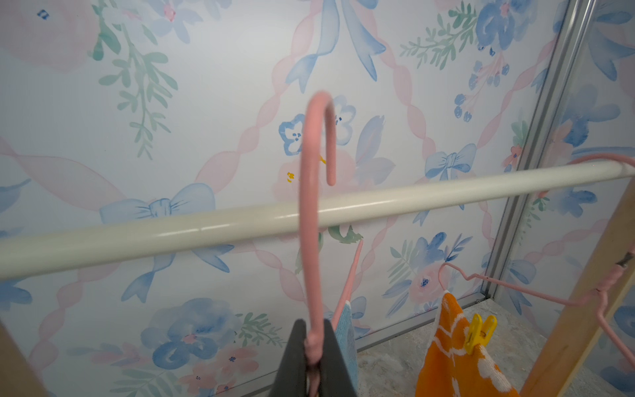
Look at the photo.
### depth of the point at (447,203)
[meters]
In camera coordinates, the point at (447,203) has a depth of 0.111 meters.

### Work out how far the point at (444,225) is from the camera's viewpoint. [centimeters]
Looking through the camera, the point at (444,225) is about 54.1 centimeters away.

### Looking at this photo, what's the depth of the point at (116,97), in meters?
The camera sees the point at (116,97) at a depth of 0.264 meters.

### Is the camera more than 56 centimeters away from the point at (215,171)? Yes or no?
no

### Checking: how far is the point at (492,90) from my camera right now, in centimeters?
The range from the camera to the point at (492,90) is 45.8 centimeters.

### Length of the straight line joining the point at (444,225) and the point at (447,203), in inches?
The segment joining the point at (444,225) and the point at (447,203) has a length of 19.8 inches.

